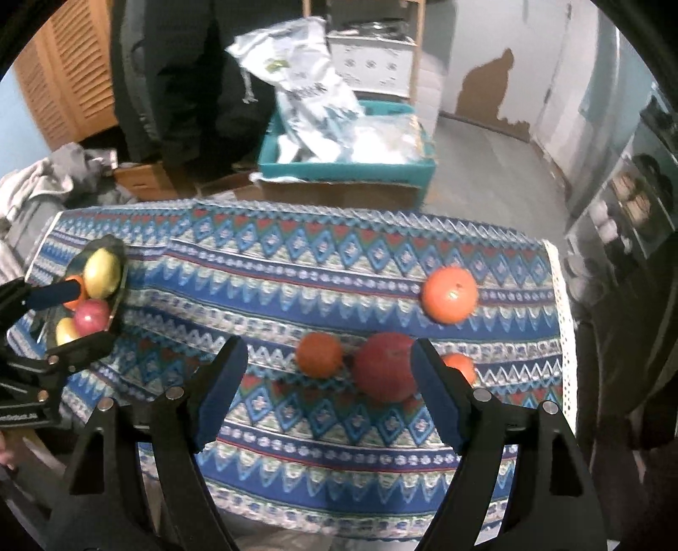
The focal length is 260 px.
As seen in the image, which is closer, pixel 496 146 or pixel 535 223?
pixel 535 223

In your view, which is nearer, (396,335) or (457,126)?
(396,335)

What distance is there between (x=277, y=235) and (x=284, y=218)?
25mm

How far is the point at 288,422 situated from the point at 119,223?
0.472 metres

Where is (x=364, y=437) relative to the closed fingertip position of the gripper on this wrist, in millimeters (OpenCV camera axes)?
(37, 133, 103)

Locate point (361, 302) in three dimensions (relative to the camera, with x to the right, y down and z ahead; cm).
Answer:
(4.1, 3.4, 31.5)

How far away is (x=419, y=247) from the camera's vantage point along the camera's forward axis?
33.5 centimetres

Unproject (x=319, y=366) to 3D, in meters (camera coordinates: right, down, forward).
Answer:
(-0.008, 0.090, 0.245)

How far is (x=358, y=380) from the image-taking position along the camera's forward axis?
23.7cm

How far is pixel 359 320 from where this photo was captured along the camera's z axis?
305mm

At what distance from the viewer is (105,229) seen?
387 mm

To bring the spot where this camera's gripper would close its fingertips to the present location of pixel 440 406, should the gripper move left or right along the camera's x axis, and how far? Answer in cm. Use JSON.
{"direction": "right", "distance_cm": 3.8}

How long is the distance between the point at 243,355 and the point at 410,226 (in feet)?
0.965

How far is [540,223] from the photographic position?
84.3cm

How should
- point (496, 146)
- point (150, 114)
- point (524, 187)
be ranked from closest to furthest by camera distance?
point (150, 114) → point (524, 187) → point (496, 146)

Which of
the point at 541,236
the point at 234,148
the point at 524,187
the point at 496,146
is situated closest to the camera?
the point at 234,148

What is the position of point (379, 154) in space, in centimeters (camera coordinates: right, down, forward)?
(10.4, -23.9, 47.9)

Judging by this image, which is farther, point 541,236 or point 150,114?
point 541,236

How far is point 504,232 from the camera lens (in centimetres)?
32.8

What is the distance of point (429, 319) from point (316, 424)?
18.0 centimetres

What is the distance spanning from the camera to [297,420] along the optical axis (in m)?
0.245

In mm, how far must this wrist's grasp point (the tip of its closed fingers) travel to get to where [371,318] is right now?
184

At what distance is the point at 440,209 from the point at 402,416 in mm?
809

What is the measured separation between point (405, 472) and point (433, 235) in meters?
0.297

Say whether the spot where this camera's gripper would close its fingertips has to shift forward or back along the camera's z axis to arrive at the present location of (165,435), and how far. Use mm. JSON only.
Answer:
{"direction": "back", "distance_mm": 78}

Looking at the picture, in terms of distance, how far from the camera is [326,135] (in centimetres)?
50.2

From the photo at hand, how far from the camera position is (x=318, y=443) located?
22.9cm
